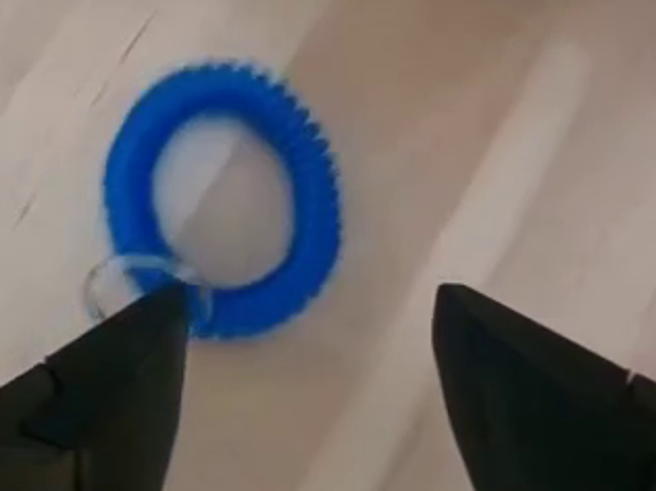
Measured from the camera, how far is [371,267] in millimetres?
147

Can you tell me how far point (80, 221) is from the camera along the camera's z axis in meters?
0.136

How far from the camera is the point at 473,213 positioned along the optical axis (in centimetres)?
15.3

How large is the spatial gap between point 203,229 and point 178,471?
0.159 feet

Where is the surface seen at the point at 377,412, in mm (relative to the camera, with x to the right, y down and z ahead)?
(10, 34, 142)

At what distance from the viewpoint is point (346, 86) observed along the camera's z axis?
15.1 cm

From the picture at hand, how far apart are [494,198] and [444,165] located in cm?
1.3

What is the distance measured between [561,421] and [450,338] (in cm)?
2.6

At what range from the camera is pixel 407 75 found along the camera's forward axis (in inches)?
6.07

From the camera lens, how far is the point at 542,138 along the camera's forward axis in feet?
0.520

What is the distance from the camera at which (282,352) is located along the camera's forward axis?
141mm

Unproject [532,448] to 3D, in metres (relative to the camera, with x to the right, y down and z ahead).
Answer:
(0.021, 0.021, 0.074)

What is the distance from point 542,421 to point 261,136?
9.1 cm

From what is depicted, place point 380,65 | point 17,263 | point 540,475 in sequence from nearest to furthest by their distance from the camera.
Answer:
point 540,475 < point 17,263 < point 380,65

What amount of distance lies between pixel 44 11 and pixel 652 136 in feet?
0.463

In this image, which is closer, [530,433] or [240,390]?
[530,433]

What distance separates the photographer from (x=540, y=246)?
0.154 m

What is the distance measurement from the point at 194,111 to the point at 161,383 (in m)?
0.073

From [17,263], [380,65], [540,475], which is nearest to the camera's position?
[540,475]

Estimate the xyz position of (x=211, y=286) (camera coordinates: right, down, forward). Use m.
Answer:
(-0.024, 0.008, 0.137)

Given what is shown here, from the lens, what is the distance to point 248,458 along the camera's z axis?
0.136 meters

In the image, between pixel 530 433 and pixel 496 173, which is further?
pixel 496 173

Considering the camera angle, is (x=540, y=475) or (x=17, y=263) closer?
(x=540, y=475)
